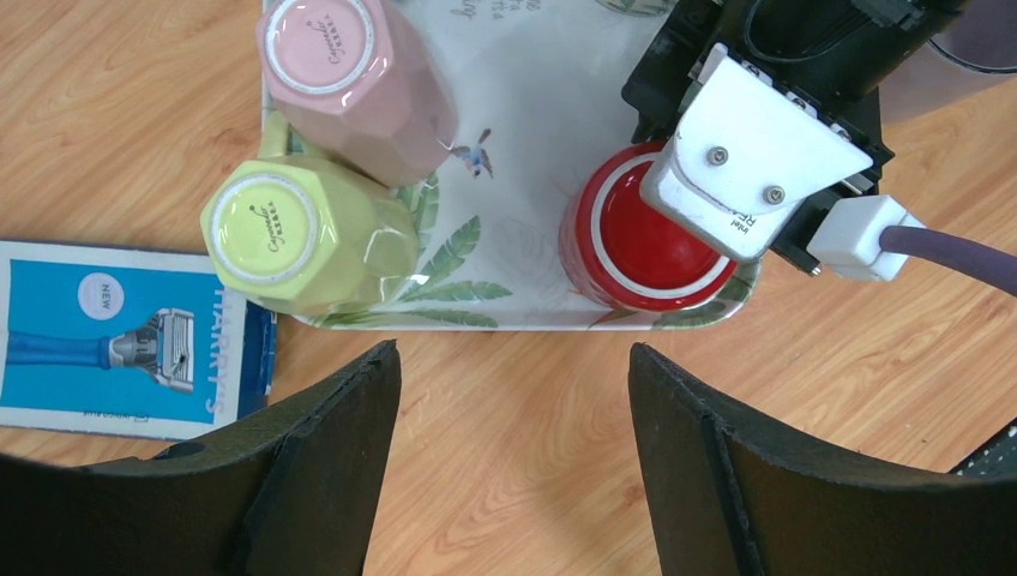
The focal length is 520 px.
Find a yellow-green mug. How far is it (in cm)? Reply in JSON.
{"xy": [308, 233], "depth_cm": 22.1}
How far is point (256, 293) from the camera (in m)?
0.227
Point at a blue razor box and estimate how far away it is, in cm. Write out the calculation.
Location: (139, 347)
Opposite edges: (128, 434), (140, 250)
Apparent span = √((140 − 128)² + (434 − 250)²) = 184 px
Physical span ≈ 11.2 cm
Distance = focal length × physical span ÷ apparent span = 520 × 11.2 ÷ 184 = 31.7 cm
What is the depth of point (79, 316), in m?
0.311
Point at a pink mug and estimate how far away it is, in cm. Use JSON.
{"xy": [357, 93], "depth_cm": 22.2}
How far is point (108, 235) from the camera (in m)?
0.341
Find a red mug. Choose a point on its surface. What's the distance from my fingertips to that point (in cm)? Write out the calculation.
Where the fingertips would meet: at (512, 354), depth ≈ 14.9 cm
Red mug: at (641, 267), depth ≈ 24.1 cm
Forward = object depth − fingertip depth = 24.1 − 14.9 = 9.2 cm
Right of the fingertips ≈ 5.9 cm
Down from the fingertips ≈ -2.9 cm
Total distance = √(forward² + right² + down²) = √(9.2² + 5.9² + (-2.9)²) = 11.3 cm
